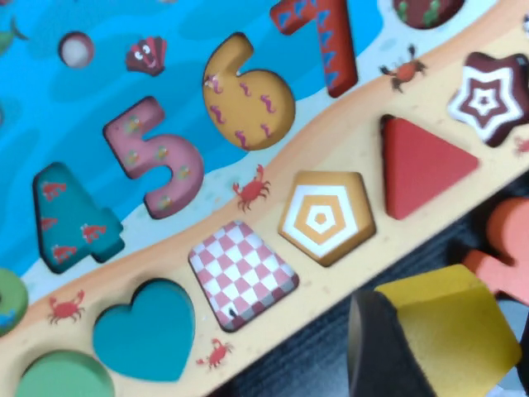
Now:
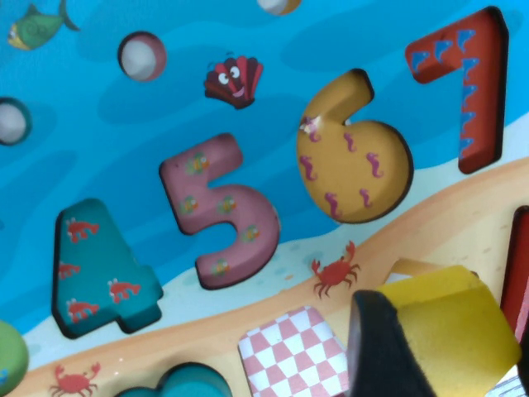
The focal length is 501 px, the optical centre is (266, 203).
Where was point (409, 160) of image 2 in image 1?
[291, 95]
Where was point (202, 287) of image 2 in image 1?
[152, 218]
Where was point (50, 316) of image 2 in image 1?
[39, 258]
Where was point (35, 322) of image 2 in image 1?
[29, 265]
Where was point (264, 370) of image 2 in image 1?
[214, 278]
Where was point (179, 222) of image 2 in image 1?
[126, 170]
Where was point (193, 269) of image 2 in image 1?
[142, 204]
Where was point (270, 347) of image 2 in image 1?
[215, 259]
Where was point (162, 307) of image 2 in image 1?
[124, 238]
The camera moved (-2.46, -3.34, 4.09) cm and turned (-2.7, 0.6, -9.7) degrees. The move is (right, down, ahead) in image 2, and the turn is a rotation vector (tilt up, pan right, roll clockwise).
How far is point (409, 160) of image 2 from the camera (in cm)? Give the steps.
In image 1: (291, 95)
Lens distortion: small
Without the rotation = (291, 95) rotated by (2.7, -0.6, 9.7) degrees = (306, 76)
Disparity in x = 306 − 409 = -103 px
Pixels from centre = 306 − 266 = 40 px
Depth = (focal length × move right − pixels from centre × move ahead) / disparity = (501 × (-2.46) − 40 × 4.09) / (-103) = (-1232.46 − 163.6) / (-103) = -1396.06 / (-103) = 13.6 cm
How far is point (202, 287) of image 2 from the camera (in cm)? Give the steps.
In image 1: (152, 218)
Lens distortion: small
Without the rotation = (152, 218) rotated by (2.7, -0.6, 9.7) degrees = (148, 175)
Disparity in y = 175 − 287 = -112 px
Pixels from centre = 175 − 203 = -28 px
Depth = (focal length × move down − pixels from centre × move ahead) / disparity = (501 × (-3.34) − (-28) × 4.09) / (-112) = (-1673.34 − (-114.52)) / (-112) = -1558.82 / (-112) = 13.9 cm
